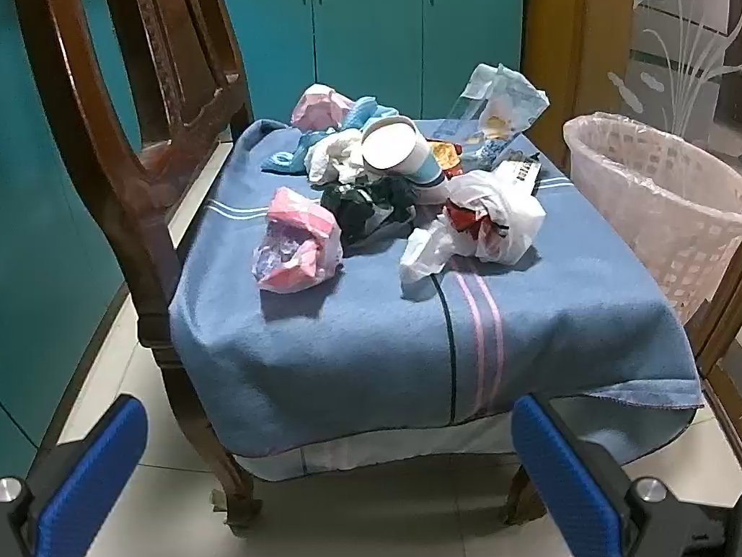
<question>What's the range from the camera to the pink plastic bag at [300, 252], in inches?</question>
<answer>11.8 inches</answer>
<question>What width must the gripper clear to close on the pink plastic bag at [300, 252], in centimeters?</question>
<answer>6.0 centimeters</answer>
